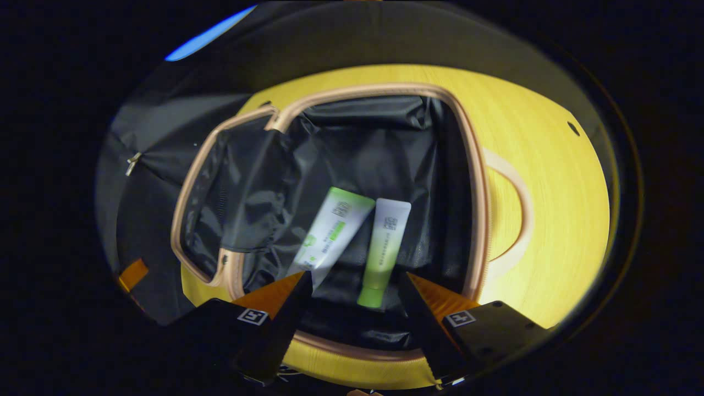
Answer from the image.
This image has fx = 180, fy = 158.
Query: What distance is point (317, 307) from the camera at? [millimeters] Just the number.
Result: 150
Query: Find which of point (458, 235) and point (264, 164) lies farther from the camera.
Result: point (264, 164)
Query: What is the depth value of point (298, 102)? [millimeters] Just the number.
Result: 206
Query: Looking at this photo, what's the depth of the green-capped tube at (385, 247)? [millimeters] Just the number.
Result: 158
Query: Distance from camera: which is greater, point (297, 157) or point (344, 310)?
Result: point (297, 157)
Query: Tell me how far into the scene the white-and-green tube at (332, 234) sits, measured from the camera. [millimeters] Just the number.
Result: 174
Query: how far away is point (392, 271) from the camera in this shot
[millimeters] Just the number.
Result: 154
